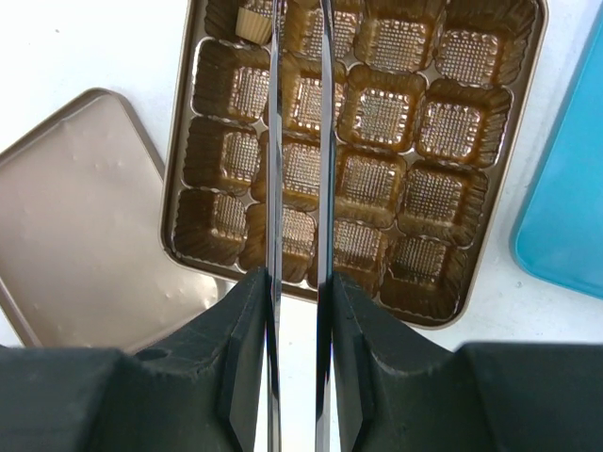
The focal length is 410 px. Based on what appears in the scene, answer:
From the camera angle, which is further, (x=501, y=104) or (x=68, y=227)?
(x=68, y=227)

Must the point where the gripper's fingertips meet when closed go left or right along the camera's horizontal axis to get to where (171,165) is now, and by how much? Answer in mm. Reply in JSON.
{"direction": "left", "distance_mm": 75}

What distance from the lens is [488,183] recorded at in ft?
0.691

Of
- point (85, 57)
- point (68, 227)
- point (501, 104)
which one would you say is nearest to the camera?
point (501, 104)

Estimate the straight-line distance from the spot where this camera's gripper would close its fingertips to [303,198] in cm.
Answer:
12.6

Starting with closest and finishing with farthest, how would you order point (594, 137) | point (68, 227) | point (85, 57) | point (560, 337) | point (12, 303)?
point (594, 137) < point (560, 337) < point (85, 57) < point (68, 227) < point (12, 303)

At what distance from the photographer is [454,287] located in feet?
0.770

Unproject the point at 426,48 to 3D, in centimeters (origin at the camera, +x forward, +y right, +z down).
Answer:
(24.7, 7.6, -10.8)

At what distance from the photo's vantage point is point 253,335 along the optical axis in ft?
0.329

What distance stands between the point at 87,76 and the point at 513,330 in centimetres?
35.2

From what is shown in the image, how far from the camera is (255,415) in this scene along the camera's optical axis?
0.107 m

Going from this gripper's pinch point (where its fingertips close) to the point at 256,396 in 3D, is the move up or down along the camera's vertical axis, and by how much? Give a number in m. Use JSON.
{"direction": "down", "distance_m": 0.028}

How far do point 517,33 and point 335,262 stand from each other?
0.171m

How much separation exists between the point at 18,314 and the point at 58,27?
0.233 m

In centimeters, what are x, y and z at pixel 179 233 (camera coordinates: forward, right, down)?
(25.7, -7.6, 0.4)

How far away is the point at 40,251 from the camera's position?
33.0cm

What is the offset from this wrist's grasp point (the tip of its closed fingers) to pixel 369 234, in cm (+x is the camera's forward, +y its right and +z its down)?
(12.4, 4.7, -1.2)

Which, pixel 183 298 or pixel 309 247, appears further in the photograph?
pixel 183 298

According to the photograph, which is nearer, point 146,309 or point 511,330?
point 511,330

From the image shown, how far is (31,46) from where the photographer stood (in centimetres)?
30.7

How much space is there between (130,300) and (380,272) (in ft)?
0.637

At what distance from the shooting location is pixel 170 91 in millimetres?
291

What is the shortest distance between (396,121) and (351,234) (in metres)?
0.078

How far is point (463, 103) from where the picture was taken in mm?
247

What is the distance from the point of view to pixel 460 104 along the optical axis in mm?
248

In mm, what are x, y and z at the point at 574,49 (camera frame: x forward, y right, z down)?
(237, 161, -105)

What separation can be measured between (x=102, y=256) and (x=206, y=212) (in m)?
0.105
